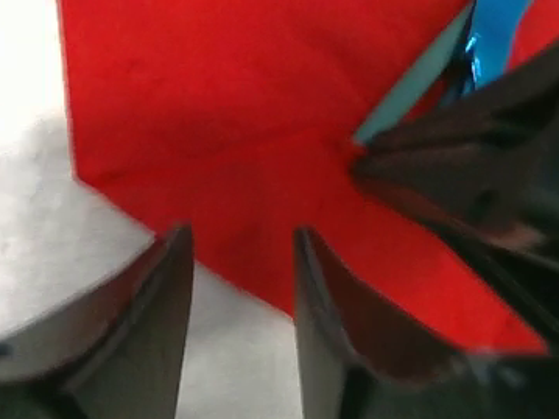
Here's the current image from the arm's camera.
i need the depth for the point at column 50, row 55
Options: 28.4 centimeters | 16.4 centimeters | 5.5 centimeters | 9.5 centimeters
16.4 centimeters
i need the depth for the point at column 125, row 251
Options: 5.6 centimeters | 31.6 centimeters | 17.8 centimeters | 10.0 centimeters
17.8 centimeters
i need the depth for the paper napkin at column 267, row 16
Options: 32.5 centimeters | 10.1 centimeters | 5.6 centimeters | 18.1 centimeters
18.1 centimeters
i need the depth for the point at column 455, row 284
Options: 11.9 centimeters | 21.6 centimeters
21.6 centimeters
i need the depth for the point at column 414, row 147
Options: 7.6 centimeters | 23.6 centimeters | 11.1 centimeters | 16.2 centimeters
16.2 centimeters
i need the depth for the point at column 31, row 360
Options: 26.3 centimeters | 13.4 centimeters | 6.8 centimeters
6.8 centimeters
